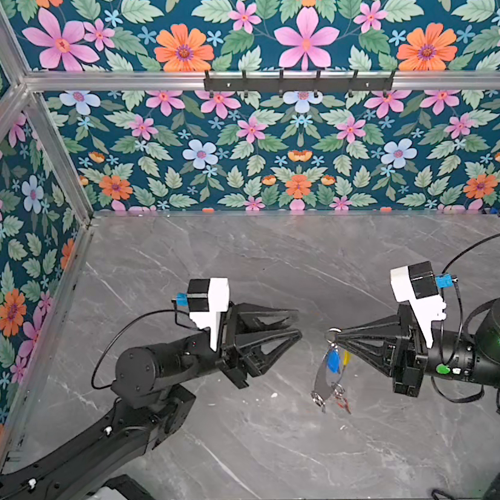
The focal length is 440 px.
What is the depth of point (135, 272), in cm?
111.0
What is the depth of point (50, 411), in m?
0.897
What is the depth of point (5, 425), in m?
0.915
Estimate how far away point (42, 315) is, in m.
1.071
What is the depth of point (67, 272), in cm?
116.6
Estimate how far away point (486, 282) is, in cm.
109.3
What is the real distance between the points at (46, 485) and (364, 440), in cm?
58.1
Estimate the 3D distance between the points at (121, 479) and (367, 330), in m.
0.461
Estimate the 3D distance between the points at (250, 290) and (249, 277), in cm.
3.5
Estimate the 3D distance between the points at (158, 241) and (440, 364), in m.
0.849
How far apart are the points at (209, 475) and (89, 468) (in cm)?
37.6
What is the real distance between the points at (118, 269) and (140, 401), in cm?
64.0
